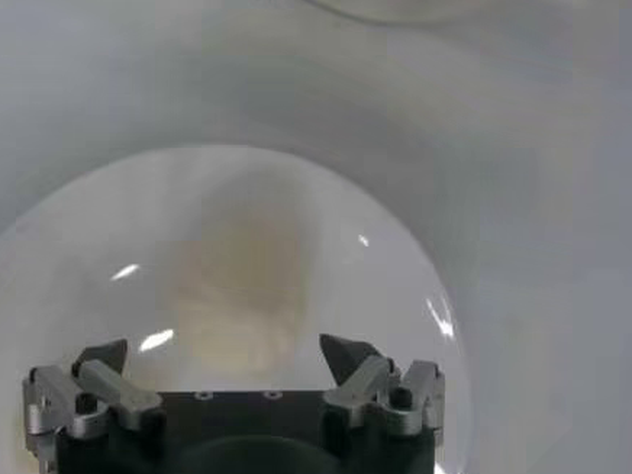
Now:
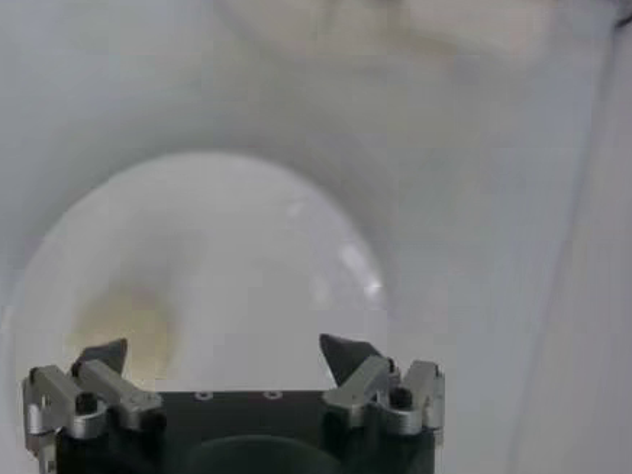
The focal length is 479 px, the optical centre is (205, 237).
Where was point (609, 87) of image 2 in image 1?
out of view
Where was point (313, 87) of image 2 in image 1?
[350, 55]
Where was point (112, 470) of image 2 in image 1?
on the gripper
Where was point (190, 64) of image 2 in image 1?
[174, 25]
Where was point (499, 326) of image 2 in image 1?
[609, 375]
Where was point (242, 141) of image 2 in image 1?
[252, 132]
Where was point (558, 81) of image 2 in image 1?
out of view
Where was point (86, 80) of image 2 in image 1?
[23, 50]
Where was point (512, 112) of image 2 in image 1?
[619, 83]
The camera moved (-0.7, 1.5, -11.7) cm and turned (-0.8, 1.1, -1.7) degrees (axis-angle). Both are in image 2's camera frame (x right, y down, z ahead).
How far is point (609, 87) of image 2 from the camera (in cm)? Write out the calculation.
Match in image 1: out of view, so can't triangulate
Depth ≈ 47.3 cm
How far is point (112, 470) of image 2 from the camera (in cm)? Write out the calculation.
Match in image 1: it moves with the camera, so can't triangulate
Depth ≈ 13.5 cm
